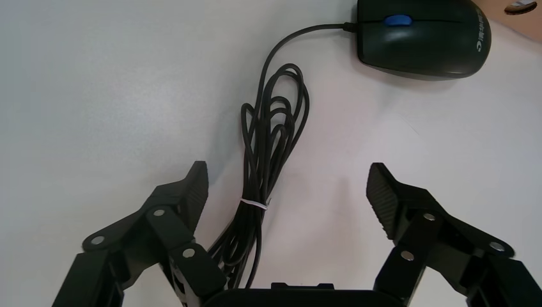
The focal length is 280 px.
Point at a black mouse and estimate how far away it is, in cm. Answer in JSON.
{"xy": [418, 36], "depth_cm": 17.7}
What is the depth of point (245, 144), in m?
0.170
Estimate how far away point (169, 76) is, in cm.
16.3
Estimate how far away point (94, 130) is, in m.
0.154
